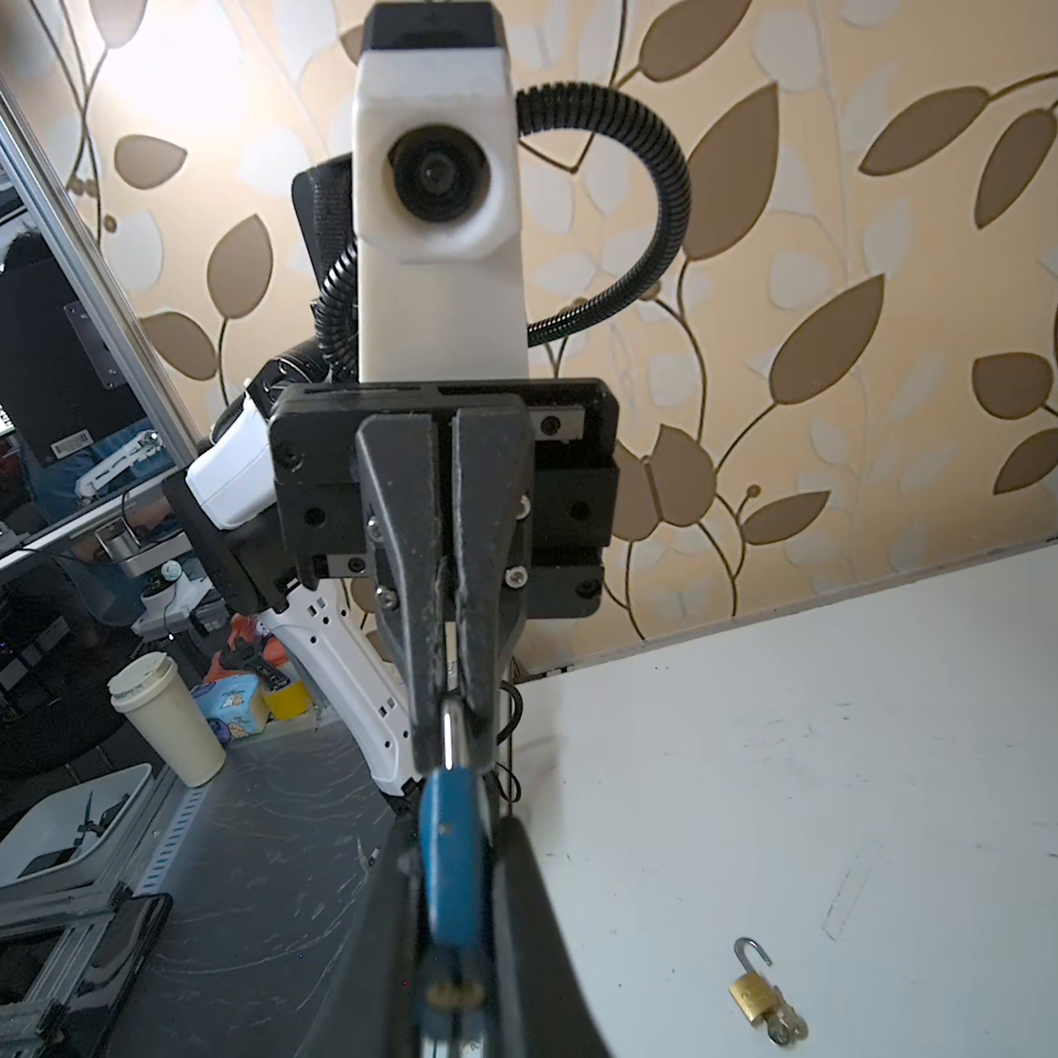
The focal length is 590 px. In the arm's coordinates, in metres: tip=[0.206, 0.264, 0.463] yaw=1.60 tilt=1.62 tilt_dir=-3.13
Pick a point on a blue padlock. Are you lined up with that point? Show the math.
Blue padlock: pixel (450, 856)
Where the gripper would land, going straight down: (452, 853)
Gap right in the picture ≈ 0.004 m
Gap up in the picture ≈ -0.008 m
Picture right, in the arm's axes = (cos(yaw), sin(yaw)) = (cos(1.60), sin(1.60)) = (-0.029, 1.000)
Picture up, in the arm's axes = (-sin(yaw), cos(yaw)) = (-1.000, -0.029)
Move = gap right × picture right + gap up × picture up = 0.004 × (-0.029, 1.000) + (-0.008) × (-1.000, -0.029) = (0.008, 0.004) m
New position = tip + move = (0.206, 0.264) + (0.008, 0.004) = (0.214, 0.268) m
Length of the move = √(0.008² + 0.004²) = 0.009 m
Lined up (within 0.02 m)? 0.009 < 0.02, so yes
